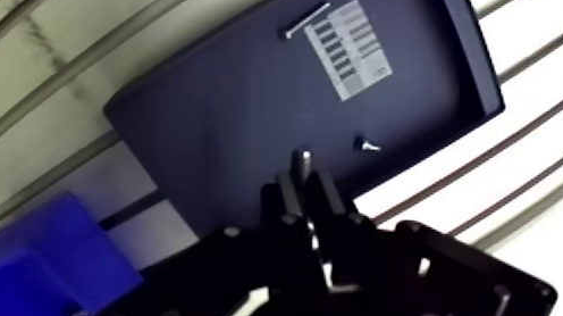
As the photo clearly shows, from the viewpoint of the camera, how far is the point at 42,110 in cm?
24.5

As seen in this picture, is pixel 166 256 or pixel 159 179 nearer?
pixel 159 179

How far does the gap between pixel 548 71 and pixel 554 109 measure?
36mm

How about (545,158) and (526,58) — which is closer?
(526,58)

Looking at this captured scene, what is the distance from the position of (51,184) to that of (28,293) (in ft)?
0.34

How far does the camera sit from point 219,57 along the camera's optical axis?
0.786 ft

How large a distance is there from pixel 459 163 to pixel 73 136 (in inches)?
10.42

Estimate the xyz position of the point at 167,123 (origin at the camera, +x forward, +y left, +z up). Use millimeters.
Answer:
(253, 68, 21)

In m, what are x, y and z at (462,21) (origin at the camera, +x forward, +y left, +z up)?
(0.223, -0.104, 0.076)

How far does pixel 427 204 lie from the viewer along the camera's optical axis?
309mm

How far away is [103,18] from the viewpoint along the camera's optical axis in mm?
227

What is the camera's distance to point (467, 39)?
228mm

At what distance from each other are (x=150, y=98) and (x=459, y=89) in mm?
193

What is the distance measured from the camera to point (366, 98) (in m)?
0.26

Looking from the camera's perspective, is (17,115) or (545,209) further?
(545,209)

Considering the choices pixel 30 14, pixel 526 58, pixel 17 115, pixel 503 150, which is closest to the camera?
pixel 30 14

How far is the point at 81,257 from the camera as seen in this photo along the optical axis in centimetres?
24.4

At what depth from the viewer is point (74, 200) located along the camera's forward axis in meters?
0.27

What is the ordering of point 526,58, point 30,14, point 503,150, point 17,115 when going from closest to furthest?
point 30,14
point 17,115
point 526,58
point 503,150

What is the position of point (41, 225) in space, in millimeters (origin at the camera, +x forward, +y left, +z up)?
(236, 146, -43)

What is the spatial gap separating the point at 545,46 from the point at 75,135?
33.6cm

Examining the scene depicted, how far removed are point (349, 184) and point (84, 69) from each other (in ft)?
0.59

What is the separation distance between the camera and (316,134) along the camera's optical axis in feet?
0.87
